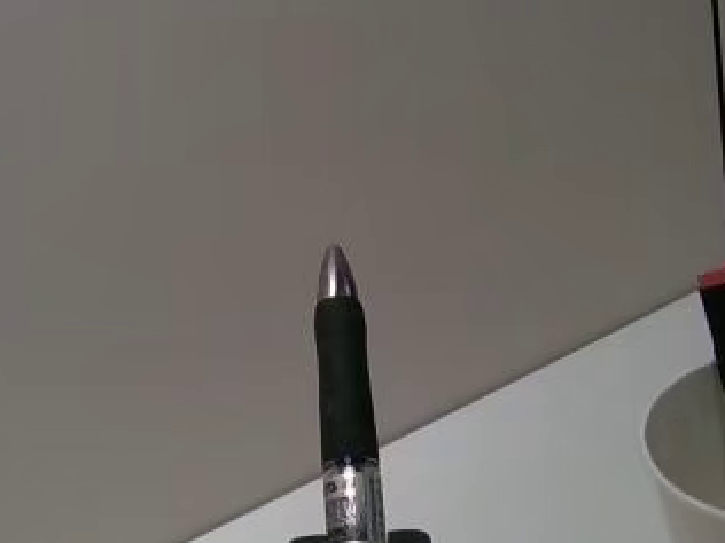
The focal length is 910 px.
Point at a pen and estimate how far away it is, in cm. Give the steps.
Location: (347, 406)
Edge pixels: (323, 495), (380, 490)
Apparent size = sqrt((380 - 323)^2 + (495 - 490)^2) = 57 px
Real size: about 1.1 cm
Distance = focal length * real size / apparent size = 910 * 1.1 / 57 = 17.6 cm
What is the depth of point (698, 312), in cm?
53.0
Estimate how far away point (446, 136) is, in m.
0.458
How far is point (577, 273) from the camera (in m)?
0.517
